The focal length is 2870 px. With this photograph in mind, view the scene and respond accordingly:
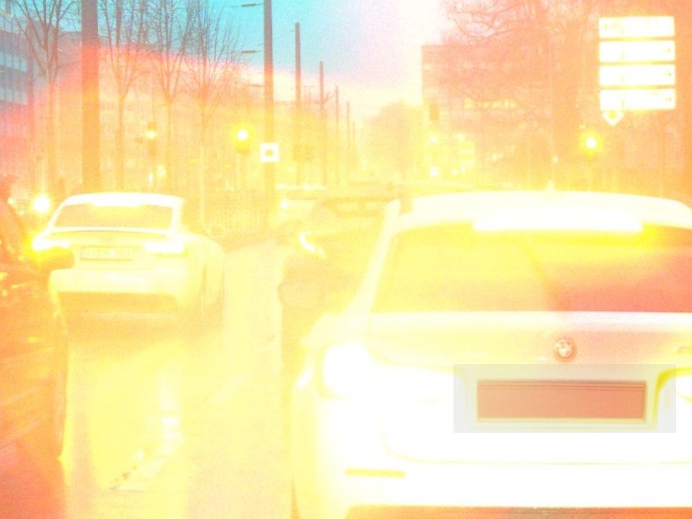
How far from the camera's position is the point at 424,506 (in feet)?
30.1

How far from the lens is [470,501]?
362 inches

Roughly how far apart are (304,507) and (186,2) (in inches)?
2250

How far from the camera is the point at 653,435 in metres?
9.25

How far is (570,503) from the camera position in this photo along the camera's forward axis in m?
9.15

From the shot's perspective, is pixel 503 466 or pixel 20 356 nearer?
pixel 503 466

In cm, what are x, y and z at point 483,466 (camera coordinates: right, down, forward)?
(44, 66, 922)

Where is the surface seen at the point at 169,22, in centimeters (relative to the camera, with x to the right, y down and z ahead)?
(-348, -465, 5671)

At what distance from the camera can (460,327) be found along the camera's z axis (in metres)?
9.21

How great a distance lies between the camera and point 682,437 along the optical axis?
9207mm

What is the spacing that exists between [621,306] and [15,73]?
3521 mm

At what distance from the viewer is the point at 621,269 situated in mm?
9243

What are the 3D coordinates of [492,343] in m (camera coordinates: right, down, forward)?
(0.47, 0.27, 9.19)

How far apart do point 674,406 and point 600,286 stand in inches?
17.9

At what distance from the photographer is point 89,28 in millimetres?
45731

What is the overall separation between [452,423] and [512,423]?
0.63 ft

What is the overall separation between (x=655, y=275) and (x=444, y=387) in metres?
0.77

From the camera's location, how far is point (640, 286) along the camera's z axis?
9.20m

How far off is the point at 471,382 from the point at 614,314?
51 cm
